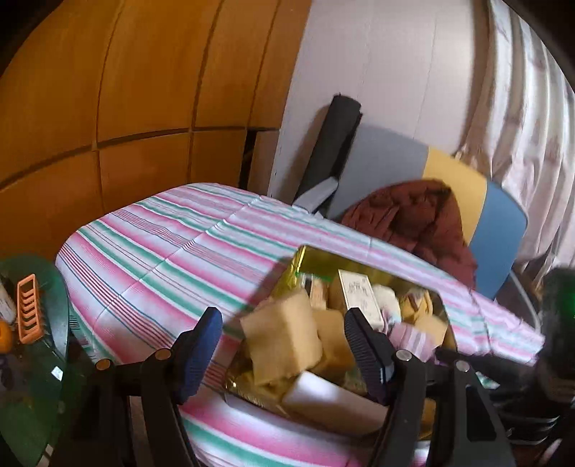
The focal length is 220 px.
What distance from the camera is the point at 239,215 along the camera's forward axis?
520 mm

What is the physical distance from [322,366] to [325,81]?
4.722 ft

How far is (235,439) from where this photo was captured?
0.154 m

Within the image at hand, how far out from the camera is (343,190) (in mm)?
1021

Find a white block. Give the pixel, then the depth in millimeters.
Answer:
[323,399], 151 millimeters

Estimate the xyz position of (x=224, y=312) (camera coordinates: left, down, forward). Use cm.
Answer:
(7.9, 8.1, 28.6)

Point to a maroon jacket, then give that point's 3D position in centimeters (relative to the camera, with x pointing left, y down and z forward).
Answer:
(413, 216), at (-57.1, -16.0, 84.0)

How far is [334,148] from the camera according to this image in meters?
1.055

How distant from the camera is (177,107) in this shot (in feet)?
1.837

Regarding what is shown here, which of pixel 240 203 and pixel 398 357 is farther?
pixel 240 203

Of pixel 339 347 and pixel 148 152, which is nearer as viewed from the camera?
pixel 339 347

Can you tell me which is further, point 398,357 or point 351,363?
point 351,363

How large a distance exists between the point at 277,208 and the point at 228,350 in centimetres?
42.3

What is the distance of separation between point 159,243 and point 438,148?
1391 millimetres

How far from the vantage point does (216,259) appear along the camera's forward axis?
0.372m

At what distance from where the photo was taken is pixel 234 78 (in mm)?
702

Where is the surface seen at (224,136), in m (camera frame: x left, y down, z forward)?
(0.260, -0.511, 0.854)

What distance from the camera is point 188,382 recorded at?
0.070m

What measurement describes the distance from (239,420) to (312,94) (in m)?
1.495
